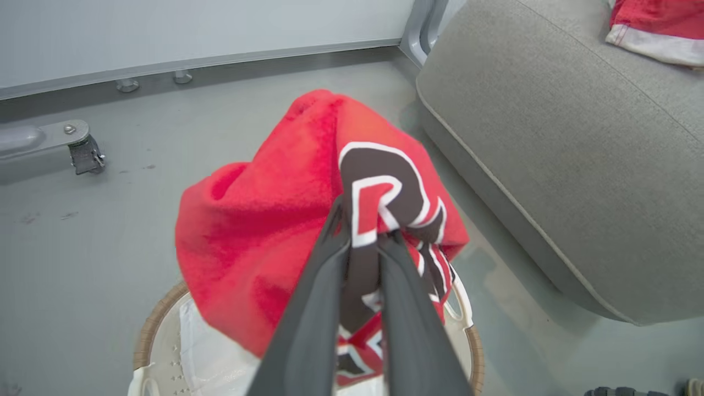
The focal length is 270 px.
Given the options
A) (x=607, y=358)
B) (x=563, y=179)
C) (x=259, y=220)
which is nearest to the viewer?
(x=259, y=220)

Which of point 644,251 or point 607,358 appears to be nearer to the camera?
point 644,251

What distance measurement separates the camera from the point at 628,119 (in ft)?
0.98

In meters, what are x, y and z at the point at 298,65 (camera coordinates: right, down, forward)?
(-0.137, -0.322, 0.692)

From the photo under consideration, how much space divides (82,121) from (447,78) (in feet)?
1.94

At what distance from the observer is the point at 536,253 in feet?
1.50

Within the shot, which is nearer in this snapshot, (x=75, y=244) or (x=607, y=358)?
(x=75, y=244)

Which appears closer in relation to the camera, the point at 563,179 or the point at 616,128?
the point at 616,128

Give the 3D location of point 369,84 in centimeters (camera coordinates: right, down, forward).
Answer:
(4.6, -27.7, 71.1)

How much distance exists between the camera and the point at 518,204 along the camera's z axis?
43.5 centimetres

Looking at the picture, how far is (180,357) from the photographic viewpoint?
0.832 feet

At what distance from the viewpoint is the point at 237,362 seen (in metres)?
0.29

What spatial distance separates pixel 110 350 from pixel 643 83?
28.47 inches

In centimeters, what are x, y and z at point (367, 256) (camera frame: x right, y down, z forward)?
(0.4, 1.9, 7.5)

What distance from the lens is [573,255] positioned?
388 mm

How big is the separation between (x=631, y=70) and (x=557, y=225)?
0.719ft

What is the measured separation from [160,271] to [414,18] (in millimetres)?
766

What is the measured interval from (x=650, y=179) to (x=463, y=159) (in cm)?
25.4

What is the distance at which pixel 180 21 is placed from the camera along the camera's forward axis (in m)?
0.44

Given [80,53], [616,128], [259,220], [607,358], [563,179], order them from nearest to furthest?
[259,220] < [616,128] < [563,179] < [80,53] < [607,358]

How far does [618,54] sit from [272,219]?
45.3cm

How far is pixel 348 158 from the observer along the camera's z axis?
0.273 ft

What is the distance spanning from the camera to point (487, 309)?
45.5cm
